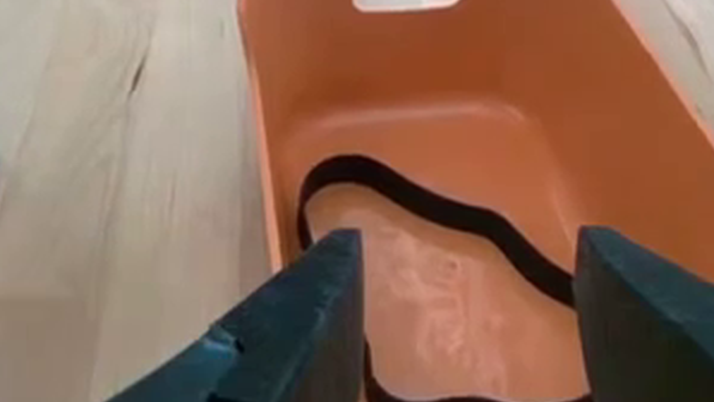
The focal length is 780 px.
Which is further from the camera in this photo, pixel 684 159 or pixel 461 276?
pixel 461 276

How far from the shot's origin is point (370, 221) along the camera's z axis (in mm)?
313

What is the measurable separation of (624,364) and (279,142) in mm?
254

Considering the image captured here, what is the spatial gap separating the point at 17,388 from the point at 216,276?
0.245 feet

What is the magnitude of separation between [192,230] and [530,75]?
15.9 centimetres

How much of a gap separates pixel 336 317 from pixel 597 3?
0.254 m

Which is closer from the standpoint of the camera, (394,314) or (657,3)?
(394,314)

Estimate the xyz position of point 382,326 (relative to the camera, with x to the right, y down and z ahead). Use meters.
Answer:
(0.009, 0.044, 0.281)

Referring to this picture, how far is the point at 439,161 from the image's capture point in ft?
1.101

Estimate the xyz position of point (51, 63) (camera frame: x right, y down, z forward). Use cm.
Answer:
(-14.5, -6.6, 37.3)

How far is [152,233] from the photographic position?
1.012 feet

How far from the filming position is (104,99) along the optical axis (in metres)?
0.358

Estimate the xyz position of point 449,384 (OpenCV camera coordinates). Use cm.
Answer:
(3.2, 6.1, 26.7)

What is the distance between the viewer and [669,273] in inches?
3.39

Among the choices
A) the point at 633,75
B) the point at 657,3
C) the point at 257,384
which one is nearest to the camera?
the point at 257,384

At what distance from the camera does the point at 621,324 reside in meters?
0.087

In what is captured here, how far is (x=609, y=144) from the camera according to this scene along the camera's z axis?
29.8 cm

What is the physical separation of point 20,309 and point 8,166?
0.073 metres

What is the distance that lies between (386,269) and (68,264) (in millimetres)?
119

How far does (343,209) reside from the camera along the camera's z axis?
31.7 cm

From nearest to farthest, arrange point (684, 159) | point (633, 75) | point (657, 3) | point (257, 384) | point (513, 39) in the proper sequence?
point (257, 384) → point (684, 159) → point (633, 75) → point (513, 39) → point (657, 3)

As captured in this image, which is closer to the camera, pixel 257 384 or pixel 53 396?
pixel 257 384

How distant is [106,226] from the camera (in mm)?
310
